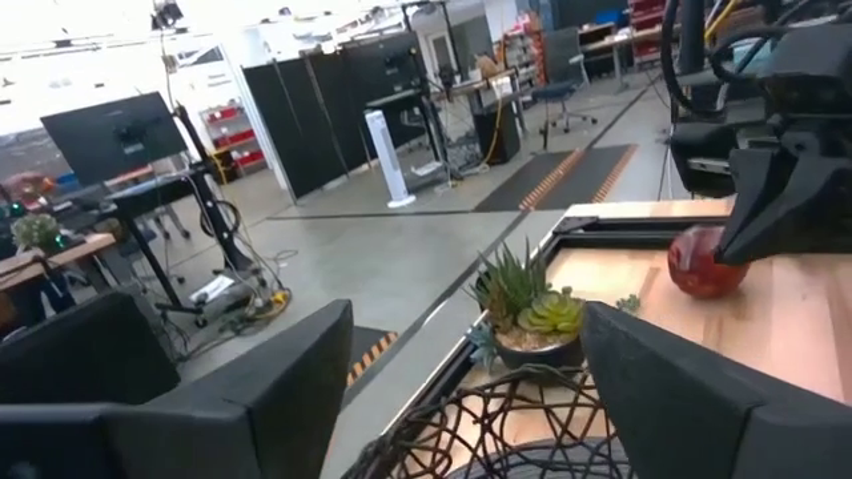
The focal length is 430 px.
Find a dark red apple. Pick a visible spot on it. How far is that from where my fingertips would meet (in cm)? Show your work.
Where the fingertips would meet: pixel (469, 319), depth ≈ 11.0 cm
Dark red apple: pixel (708, 280), depth ≈ 46.1 cm
Forward = object depth − fingertip depth = 46.1 − 11.0 = 35.1 cm
Right of the fingertips ≈ 29.1 cm
Down from the fingertips ≈ 2.0 cm
Total distance = √(forward² + right² + down²) = √(35.1² + 29.1² + 2.0²) = 45.6 cm
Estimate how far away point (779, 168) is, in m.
0.276
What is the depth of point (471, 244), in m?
2.978
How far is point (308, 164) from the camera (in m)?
5.280
